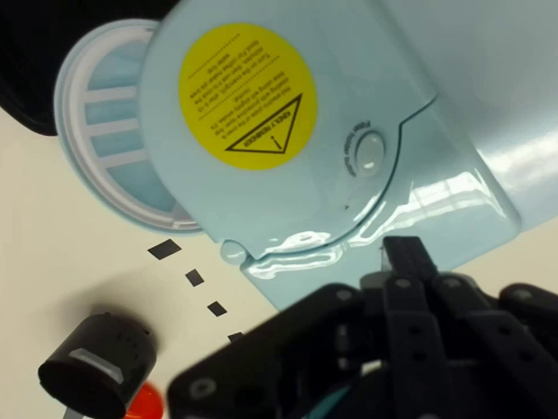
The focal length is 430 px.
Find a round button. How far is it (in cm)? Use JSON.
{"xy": [369, 150], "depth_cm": 19.3}
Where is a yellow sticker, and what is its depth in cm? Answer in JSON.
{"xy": [247, 91], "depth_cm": 19.0}
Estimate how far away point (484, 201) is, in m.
0.20
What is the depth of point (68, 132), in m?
0.23
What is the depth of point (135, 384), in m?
0.52
